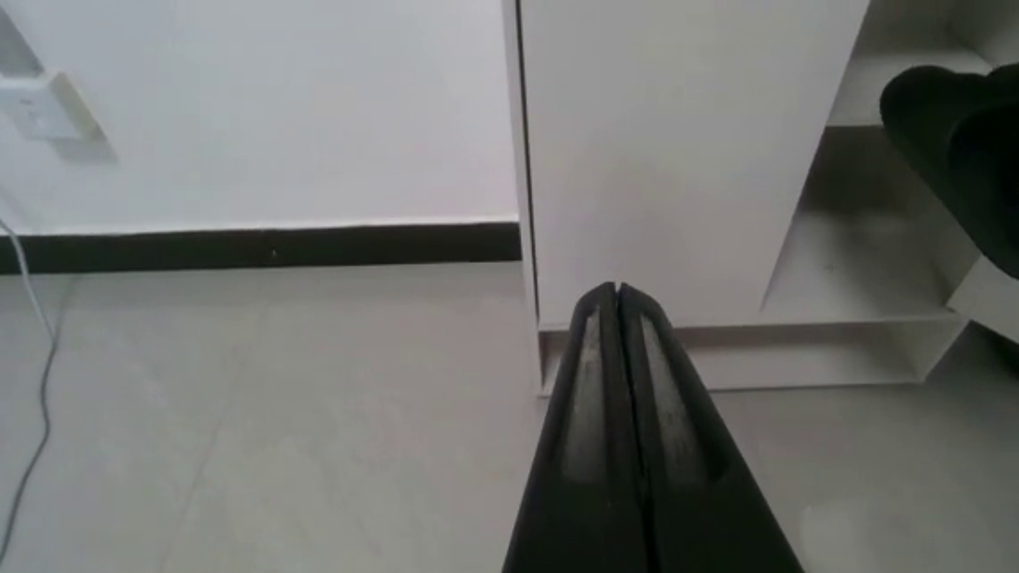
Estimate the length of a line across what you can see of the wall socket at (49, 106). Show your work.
Real size ≈ 7.1 cm
Opposite edges: (49, 72), (49, 138)
Size in the image = 138 - 72 = 66 px
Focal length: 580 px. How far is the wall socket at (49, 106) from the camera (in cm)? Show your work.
Distance from the camera = focal length · real size / size in the image = 580 · 7.1 / 66 = 62.4 cm
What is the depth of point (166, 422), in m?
0.63
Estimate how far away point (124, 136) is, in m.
0.63
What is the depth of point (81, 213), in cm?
69.6
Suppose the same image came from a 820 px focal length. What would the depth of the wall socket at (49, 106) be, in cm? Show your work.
Distance from the camera = focal length · real size / size in the image = 820 · 7.1 / 66 = 88.2 cm
